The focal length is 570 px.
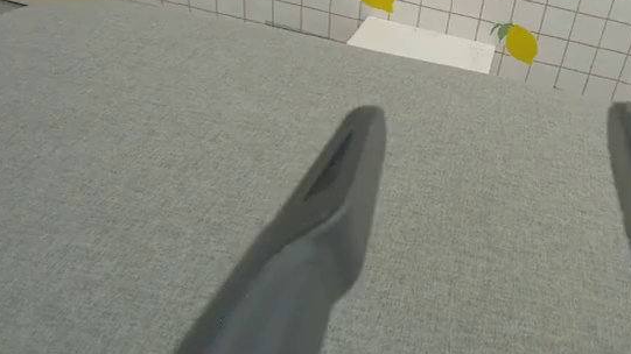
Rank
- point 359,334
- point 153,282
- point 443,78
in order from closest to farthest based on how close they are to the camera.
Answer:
point 359,334 → point 153,282 → point 443,78

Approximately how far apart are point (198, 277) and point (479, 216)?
0.12 m

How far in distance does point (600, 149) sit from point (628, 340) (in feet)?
0.45

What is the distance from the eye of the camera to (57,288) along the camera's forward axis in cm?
25.0

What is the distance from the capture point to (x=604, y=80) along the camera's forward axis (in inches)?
33.21

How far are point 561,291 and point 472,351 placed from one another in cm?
5.1

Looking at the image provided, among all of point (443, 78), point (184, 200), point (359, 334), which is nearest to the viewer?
point (359, 334)

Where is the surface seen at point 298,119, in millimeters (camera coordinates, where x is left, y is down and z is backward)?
(9, -33, -335)

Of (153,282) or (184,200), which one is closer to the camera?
(153,282)

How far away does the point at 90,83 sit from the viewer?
1.195ft

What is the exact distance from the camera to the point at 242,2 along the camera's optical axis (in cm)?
99.9

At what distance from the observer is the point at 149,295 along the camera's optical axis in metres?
0.24

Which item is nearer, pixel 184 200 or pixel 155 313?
pixel 155 313

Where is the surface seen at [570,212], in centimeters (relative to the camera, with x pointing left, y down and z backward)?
(-12.7, 2.0, -27.4)

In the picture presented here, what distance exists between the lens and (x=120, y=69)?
378 mm

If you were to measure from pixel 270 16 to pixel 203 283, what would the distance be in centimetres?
81.0

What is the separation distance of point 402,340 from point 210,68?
0.734 feet

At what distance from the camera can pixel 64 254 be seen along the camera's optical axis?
26.2 centimetres

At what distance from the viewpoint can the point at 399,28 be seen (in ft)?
2.98

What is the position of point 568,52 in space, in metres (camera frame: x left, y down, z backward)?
(-0.398, -0.195, -0.839)

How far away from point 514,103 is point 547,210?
0.379ft

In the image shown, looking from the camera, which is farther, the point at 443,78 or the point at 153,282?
the point at 443,78

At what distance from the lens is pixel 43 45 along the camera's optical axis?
40.5 centimetres
